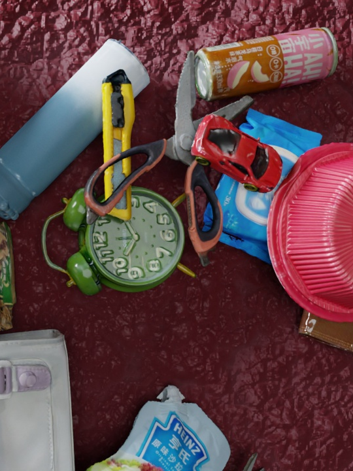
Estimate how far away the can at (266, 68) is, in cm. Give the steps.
Opposite edges: (195, 76), (337, 50)
Physical size across the view ~ 15.9 cm
Size in the image = sqrt((337 - 195)**2 + (76 - 50)**2) = 144 px
Focal length ~ 600 px
Depth = focal length * physical size / size in the image = 600 * 15.9 / 144 = 66.2 cm
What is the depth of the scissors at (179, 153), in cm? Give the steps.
Opposite edges: (189, 52), (204, 265)
Physical size across the view ~ 21.5 cm
Size in the image = sqrt((204 - 189)**2 + (265 - 52)**2) = 214 px
Depth = focal length * physical size / size in the image = 600 * 21.5 / 214 = 60.3 cm
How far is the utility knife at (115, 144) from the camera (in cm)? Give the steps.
Opposite edges: (117, 70), (120, 219)
Physical size across the view ~ 15.0 cm
Size in the image = sqrt((120 - 117)**2 + (219 - 70)**2) = 149 px
Depth = focal length * physical size / size in the image = 600 * 15.0 / 149 = 60.4 cm
